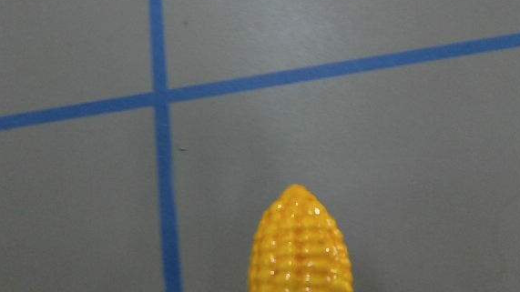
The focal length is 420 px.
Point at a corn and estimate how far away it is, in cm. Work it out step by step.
Pixel: (300, 276)
Opposite edges: (252, 252), (347, 252)
Size in pixels = 347 - 252 = 95 px
True size ≈ 3.7 cm
Depth = focal length · true size / size in pixels = 420 · 3.7 / 95 = 16.4 cm
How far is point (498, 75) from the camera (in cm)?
26.4
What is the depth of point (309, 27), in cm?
28.6
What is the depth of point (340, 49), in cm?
27.7
